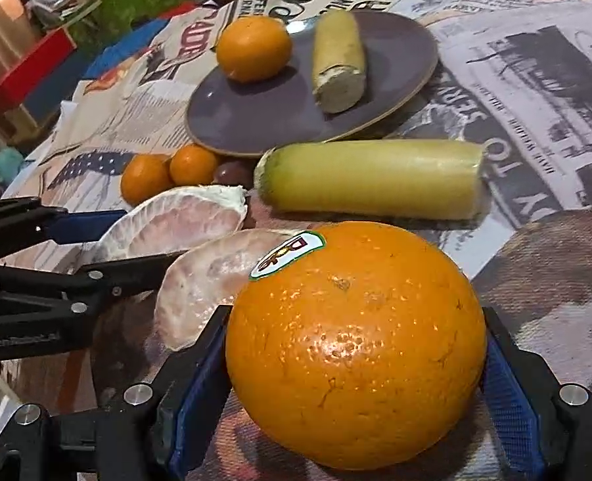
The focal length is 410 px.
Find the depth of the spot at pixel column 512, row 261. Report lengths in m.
0.153 meters, roughly.
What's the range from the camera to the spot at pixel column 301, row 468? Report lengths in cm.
Around 12.7 centimeters.
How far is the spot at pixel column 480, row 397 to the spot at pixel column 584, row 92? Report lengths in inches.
That's roughly 8.3 inches.
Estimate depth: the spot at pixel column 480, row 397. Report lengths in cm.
About 12.4 centimeters from the camera.
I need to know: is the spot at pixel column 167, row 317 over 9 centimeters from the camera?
yes
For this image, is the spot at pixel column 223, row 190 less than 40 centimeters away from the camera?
yes
